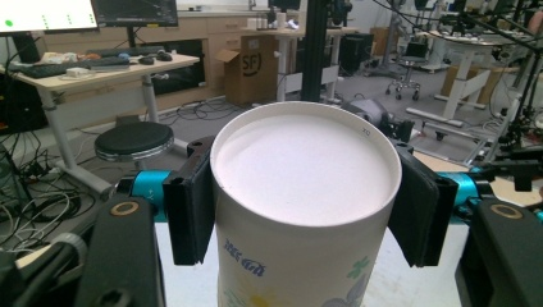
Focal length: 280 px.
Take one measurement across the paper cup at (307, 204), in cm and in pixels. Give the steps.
True size ≈ 4.8 cm
Edge pixels: (217, 204), (391, 204)
Size in pixels = 391 - 217 = 174 px
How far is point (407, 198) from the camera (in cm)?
8.5
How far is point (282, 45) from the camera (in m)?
2.278
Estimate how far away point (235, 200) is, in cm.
7.3
